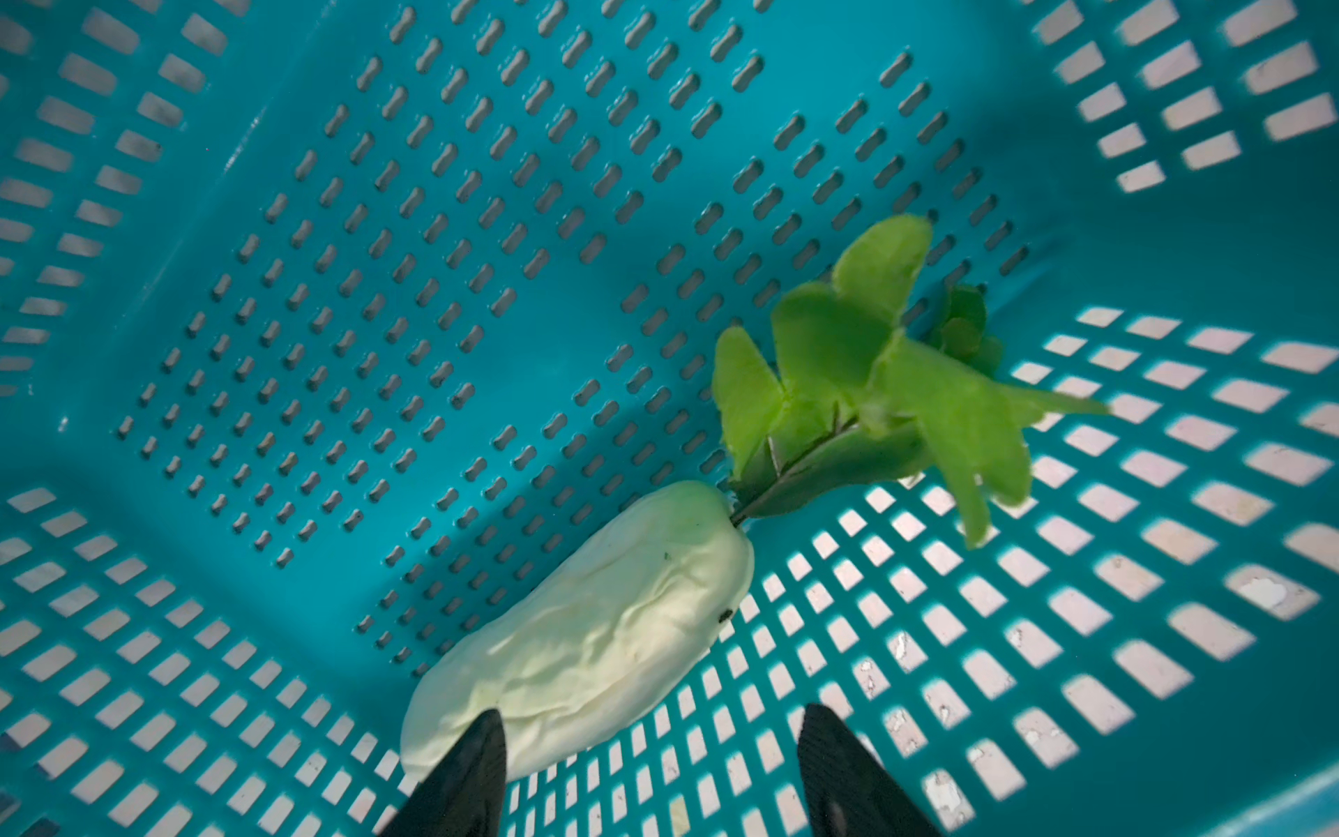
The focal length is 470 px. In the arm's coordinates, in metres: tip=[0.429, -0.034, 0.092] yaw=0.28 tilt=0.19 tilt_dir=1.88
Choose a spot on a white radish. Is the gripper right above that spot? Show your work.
White radish: at (609, 630)
Where the gripper would land: (648, 621)
Error right in the image ≈ -0.010 m
Error up in the image ≈ -0.003 m
Image right, in the arm's axes = (cos(yaw), sin(yaw)) = (cos(0.28), sin(0.28)) = (0.961, 0.276)
Image up, in the arm's axes = (-sin(yaw), cos(yaw)) = (-0.276, 0.961)
Move = error right * image right + error up * image up = -0.010 * (0.961, 0.276) + (-0.003) * (-0.276, 0.961) = (-0.009, -0.006) m
Goal = tip + move = (0.429, -0.034) + (-0.009, -0.006) = (0.420, -0.040) m
Distance to move = sqrt((-0.009)^2 + (-0.006)^2) = 0.011 m
Lined up (within 0.02 m)? 0.011 < 0.02, so yes
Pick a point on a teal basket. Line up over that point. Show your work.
Teal basket: at (434, 217)
Where the gripper would land: (648, 621)
Error right in the image ≈ -0.064 m
Error up in the image ≈ 0.101 m
Image right, in the arm's axes = (cos(yaw), sin(yaw)) = (cos(0.28), sin(0.28)) = (0.961, 0.276)
Image up, in the arm's axes = (-sin(yaw), cos(yaw)) = (-0.276, 0.961)
Move = error right * image right + error up * image up = -0.064 * (0.961, 0.276) + 0.101 * (-0.276, 0.961) = (-0.089, 0.079) m
Goal = tip + move = (0.429, -0.034) + (-0.089, 0.079) = (0.340, 0.045) m
Distance to move = sqrt((-0.089)^2 + 0.079^2) = 0.119 m
Lined up already (within 0.02 m)? 0.119 >= 0.02, so no
